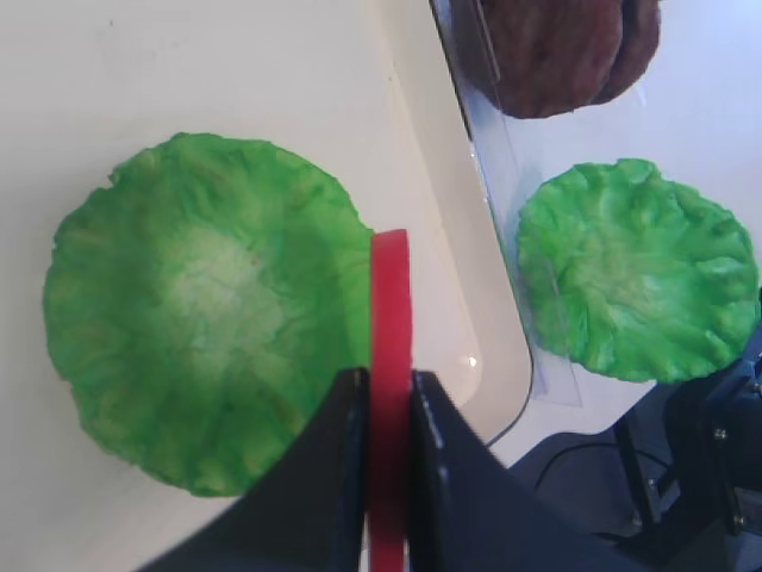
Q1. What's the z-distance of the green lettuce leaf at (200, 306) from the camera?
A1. 19.1 cm.

